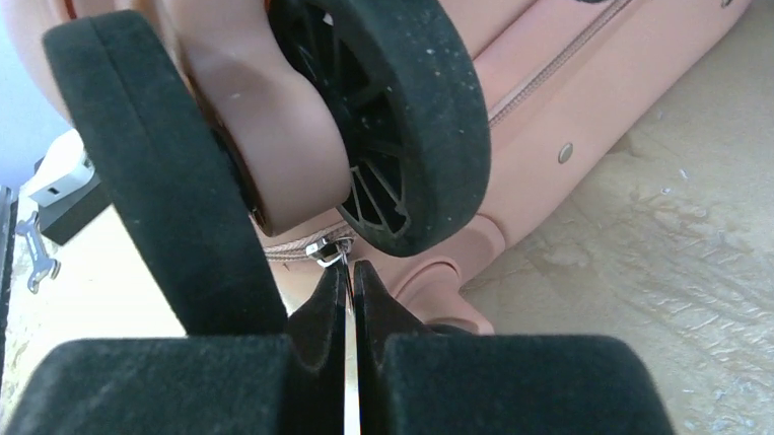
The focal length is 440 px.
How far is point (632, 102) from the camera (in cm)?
22.6
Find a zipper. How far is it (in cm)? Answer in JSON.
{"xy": [285, 252], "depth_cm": 14.5}
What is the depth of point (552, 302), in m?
0.21
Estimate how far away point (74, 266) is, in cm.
42.7
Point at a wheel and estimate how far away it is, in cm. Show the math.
Location: (162, 165)
Opposite edges: (116, 207), (222, 150)
Size in pixels = sqrt((222 - 116)^2 + (207 - 150)^2) = 120 px
Physical size: about 1.3 cm
Distance from the camera = focal length * physical size / size in pixels = 440 * 1.3 / 120 = 4.8 cm
